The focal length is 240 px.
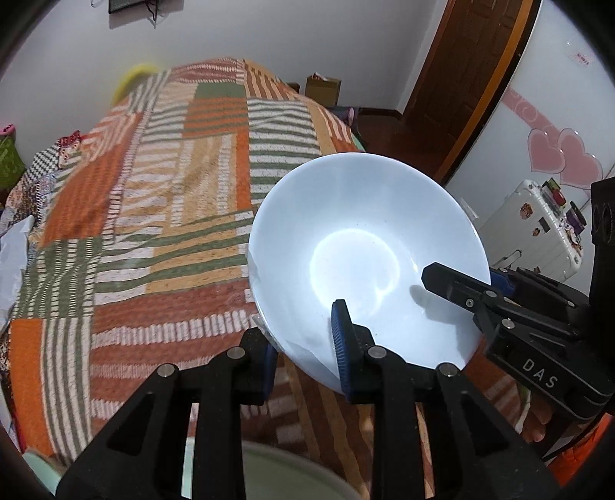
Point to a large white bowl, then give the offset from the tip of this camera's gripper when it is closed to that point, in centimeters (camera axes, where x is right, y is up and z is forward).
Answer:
(361, 246), offset (3.8, 3.6, 3.2)

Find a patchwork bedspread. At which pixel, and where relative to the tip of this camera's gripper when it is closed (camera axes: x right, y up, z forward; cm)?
(173, 215), offset (-17.3, 7.7, 13.7)

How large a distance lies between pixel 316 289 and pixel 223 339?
0.092 metres

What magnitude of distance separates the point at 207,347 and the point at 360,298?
0.125 meters

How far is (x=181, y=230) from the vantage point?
24.1 centimetres

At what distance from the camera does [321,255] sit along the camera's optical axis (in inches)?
6.02

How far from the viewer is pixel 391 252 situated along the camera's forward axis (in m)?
0.165

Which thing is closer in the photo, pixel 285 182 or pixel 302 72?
pixel 285 182

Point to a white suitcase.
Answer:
[534, 227]

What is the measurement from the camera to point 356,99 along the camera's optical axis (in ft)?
5.474

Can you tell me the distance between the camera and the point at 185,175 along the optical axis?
0.290 m

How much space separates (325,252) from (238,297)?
0.303 ft

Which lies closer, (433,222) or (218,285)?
(433,222)

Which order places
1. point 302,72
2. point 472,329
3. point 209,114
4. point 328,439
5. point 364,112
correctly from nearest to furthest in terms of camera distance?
point 472,329, point 328,439, point 209,114, point 302,72, point 364,112

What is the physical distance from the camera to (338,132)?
0.439 meters

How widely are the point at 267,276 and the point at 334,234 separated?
68mm

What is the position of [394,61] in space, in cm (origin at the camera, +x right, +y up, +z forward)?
(71.3, 154.9, 140.0)

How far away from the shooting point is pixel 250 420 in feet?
0.438

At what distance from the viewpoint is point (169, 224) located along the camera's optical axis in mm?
259

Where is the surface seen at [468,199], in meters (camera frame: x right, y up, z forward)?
(0.884, 0.273, 1.066)
